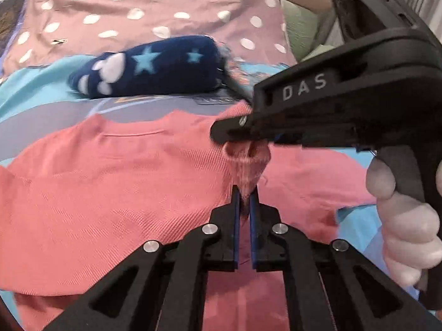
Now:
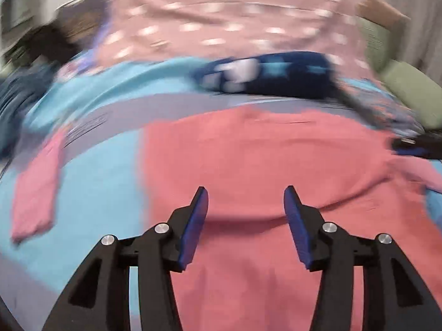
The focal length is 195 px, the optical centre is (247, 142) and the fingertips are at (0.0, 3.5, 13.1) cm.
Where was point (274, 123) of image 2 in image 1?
[116, 139]
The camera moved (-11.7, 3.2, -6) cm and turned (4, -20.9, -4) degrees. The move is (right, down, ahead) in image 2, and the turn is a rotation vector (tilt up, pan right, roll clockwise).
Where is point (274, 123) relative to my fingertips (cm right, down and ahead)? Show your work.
Match in image 1: (116, 139)
Lens distortion: too large to triangulate
Depth by eye ≈ 30.4 cm
Right of the camera = (x - centre x) × depth / focal length = (274 - 247) × 30.4 / 195 = 4.2 cm
Down from the camera = (y - centre y) × depth / focal length = (123 - 142) × 30.4 / 195 = -3.0 cm
Offset = (right, down, depth) - fingertips = (4.2, -3.0, 30.4) - (0.0, 3.5, 13.1) = (4.2, -6.5, 17.3) cm
Between the fingers? no
